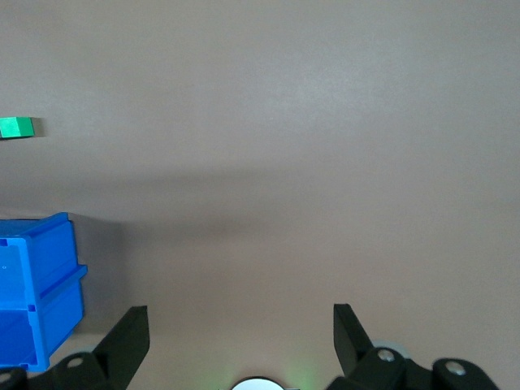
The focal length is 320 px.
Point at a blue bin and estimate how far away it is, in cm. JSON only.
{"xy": [42, 272], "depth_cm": 54.8}
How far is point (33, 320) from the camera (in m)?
0.524
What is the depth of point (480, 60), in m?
0.546
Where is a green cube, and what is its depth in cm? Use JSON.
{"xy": [17, 126], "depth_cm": 56.8}
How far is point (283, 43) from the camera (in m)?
0.553
